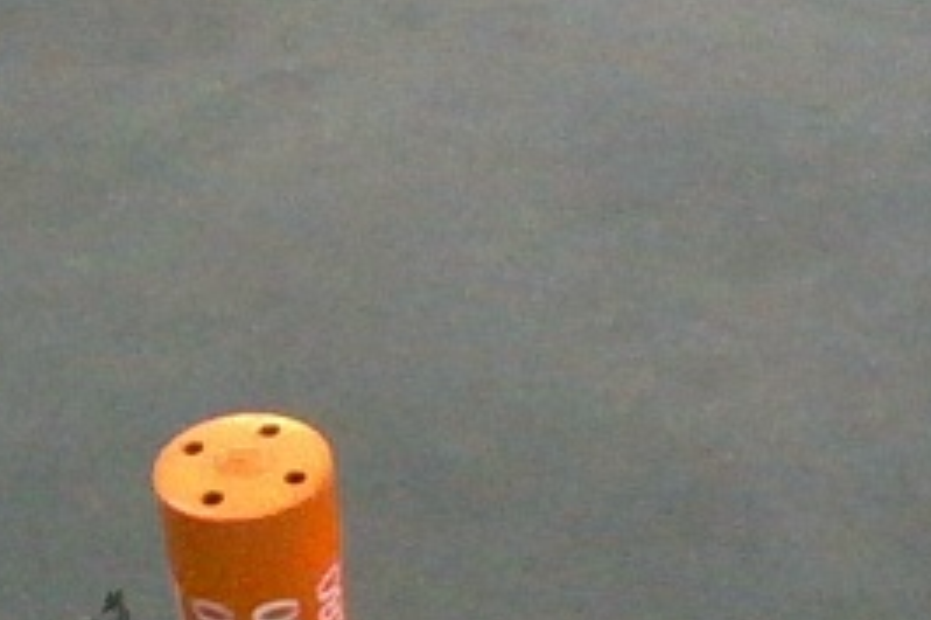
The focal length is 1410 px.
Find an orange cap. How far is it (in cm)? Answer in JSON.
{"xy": [246, 481], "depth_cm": 35.2}
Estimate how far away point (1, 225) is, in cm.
66.0
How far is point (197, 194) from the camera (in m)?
0.698
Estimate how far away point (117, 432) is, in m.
0.510
